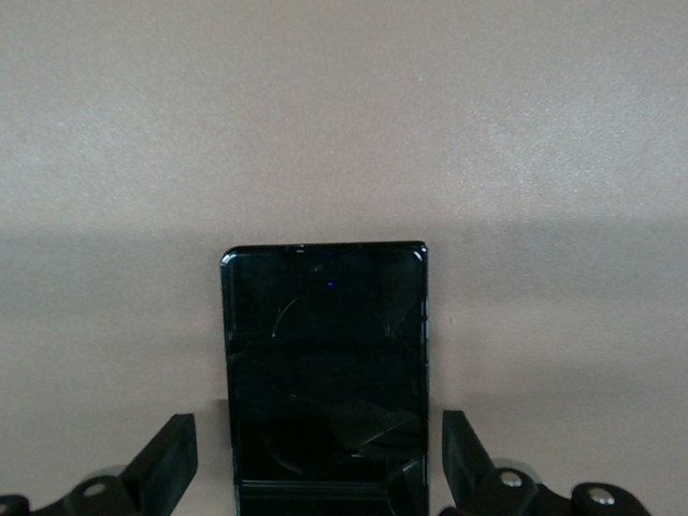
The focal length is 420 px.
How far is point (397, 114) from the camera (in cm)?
14.5
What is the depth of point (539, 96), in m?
0.14
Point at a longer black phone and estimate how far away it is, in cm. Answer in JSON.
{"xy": [326, 319], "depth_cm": 14.4}
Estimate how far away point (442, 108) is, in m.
0.14
